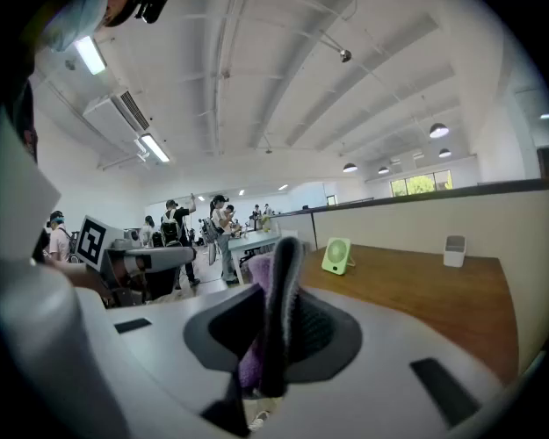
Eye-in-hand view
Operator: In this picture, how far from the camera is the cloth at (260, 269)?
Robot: 0.10 m
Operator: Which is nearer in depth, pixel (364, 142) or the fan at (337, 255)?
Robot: the fan at (337, 255)
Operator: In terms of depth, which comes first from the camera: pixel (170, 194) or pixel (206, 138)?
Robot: pixel (206, 138)
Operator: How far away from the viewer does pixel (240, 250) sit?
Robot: 1.59 m
